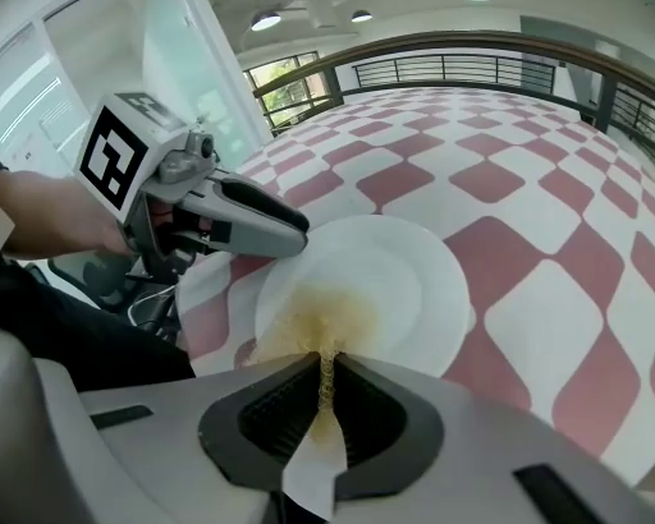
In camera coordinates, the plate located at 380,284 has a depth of 13.3 centimetres.
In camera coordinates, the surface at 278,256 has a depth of 15.8 centimetres.
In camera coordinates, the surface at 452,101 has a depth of 35.2 centimetres.
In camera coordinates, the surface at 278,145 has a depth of 47.1 centimetres.
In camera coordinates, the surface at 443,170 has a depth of 19.4 centimetres.
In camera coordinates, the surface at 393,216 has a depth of 17.5 centimetres.
